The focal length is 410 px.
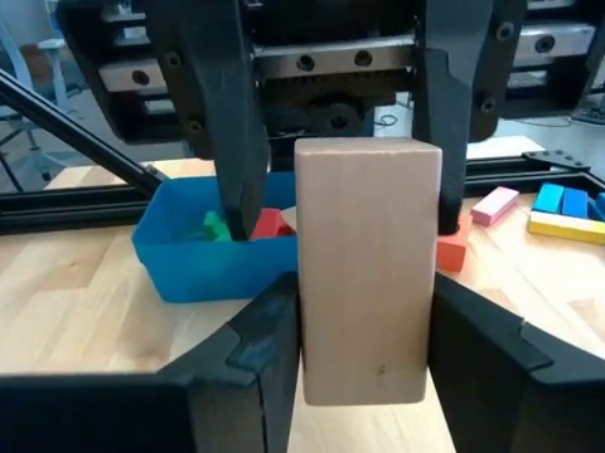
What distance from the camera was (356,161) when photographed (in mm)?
78

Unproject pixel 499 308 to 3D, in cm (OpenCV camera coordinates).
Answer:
(3.9, 1.6, 7.8)

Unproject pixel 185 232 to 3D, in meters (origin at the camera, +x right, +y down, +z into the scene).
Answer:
(-0.124, 0.006, 0.438)

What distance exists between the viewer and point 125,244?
448 millimetres

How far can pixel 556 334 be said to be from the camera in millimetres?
312

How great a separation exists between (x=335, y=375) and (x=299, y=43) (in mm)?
113

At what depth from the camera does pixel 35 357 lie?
1.046 feet

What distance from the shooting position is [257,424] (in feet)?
0.202

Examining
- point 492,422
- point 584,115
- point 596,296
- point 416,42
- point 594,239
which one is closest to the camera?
point 492,422

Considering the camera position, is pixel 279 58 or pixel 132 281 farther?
pixel 132 281

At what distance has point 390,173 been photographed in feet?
0.258

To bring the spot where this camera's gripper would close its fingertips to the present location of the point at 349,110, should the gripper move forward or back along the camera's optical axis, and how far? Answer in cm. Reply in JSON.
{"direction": "forward", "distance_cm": 5.0}

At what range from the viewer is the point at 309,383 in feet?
0.297

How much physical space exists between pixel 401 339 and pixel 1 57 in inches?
101.52

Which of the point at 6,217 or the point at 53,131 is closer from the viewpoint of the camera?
the point at 53,131

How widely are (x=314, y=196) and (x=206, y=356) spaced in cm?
3.5

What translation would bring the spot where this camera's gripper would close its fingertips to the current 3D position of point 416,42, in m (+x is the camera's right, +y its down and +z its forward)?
(0.023, -0.077, 0.021)

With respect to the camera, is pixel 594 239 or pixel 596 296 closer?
pixel 596 296

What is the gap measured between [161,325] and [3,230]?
269 millimetres

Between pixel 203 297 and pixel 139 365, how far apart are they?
76mm

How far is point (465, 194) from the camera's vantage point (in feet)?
1.629

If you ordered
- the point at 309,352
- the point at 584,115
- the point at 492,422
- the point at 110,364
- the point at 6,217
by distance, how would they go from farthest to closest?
the point at 584,115, the point at 6,217, the point at 110,364, the point at 309,352, the point at 492,422

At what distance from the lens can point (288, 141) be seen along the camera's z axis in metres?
0.438

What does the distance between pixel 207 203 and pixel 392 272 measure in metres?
0.376

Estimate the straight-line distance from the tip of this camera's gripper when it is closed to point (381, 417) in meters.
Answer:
0.190

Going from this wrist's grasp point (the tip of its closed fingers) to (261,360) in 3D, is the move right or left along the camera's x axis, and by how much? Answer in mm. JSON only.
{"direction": "left", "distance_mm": 20}

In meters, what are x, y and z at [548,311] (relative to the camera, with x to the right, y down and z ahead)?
(0.207, 0.071, 0.333)
